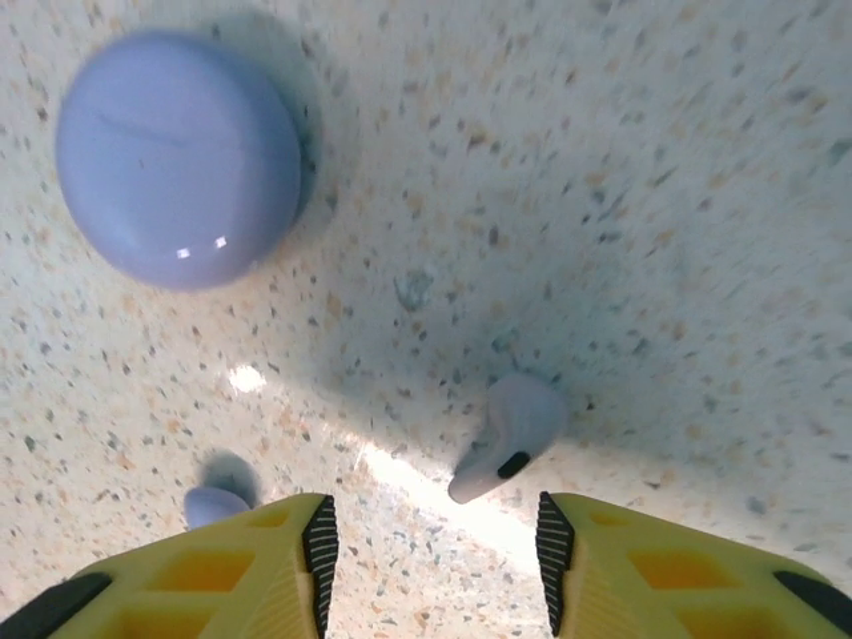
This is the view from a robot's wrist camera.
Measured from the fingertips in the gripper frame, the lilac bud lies 16mm to the right, 5mm up and 18mm forward.
